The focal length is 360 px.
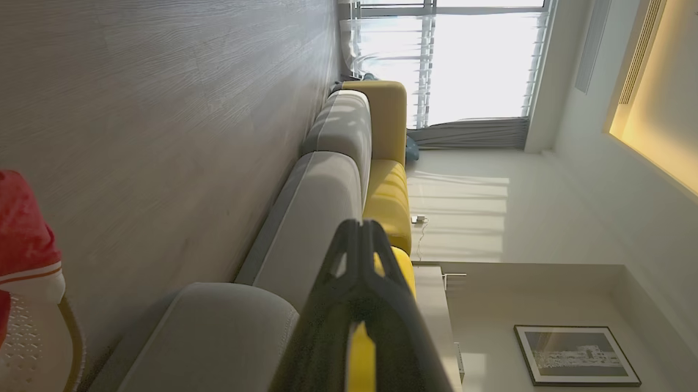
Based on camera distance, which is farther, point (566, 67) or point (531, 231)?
point (566, 67)

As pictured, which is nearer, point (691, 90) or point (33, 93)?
point (33, 93)

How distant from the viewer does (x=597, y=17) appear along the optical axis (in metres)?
3.26

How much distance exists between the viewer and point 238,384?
53.3cm

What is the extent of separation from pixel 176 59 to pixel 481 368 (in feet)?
6.98

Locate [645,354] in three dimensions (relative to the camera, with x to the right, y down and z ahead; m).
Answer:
(1.888, 1.016, 2.149)

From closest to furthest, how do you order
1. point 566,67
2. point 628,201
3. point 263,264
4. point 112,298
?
point 112,298, point 263,264, point 628,201, point 566,67

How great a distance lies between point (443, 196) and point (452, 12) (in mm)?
1892

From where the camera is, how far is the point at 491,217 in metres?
2.90

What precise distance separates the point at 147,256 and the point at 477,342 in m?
2.03

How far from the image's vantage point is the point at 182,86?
87.3 centimetres

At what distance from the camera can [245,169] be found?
1.27 m

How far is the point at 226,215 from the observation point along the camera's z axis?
1.13 meters

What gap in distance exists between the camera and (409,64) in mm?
3778

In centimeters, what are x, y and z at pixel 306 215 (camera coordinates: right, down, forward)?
(-16.0, 7.1, 134.2)

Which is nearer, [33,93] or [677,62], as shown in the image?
[33,93]

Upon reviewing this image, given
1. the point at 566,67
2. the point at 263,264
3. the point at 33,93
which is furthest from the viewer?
the point at 566,67

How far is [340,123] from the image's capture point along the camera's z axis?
6.997ft

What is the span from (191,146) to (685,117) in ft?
10.86

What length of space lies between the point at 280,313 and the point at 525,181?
11.166 ft

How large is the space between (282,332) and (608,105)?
3.68m

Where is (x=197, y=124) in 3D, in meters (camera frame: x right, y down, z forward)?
(-0.392, -0.184, 0.944)

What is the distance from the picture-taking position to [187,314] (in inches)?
24.84
